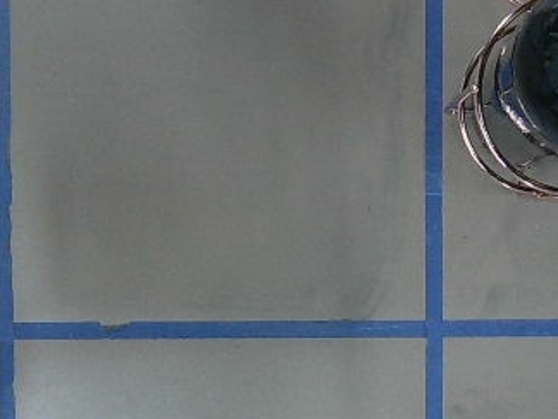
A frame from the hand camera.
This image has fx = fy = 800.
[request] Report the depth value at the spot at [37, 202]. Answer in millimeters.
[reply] 470 millimeters, roughly.
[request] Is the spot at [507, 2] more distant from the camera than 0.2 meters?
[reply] Yes.
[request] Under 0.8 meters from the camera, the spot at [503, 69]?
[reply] Yes.
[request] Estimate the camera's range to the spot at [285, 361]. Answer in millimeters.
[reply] About 456 millimeters.
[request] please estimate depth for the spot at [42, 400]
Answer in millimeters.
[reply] Roughly 472 millimeters.
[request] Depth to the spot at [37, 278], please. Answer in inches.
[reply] Roughly 19 inches.
